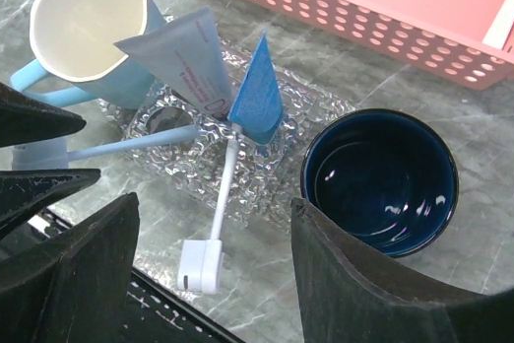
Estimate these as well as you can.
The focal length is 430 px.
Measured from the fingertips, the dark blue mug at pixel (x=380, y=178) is 21.4 centimeters away.
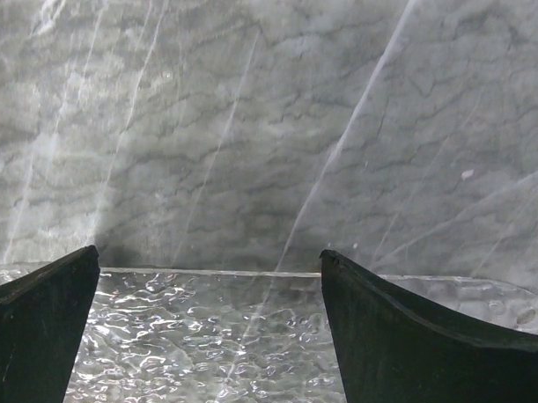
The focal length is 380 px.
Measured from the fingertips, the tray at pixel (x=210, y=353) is 4.8 centimeters away.
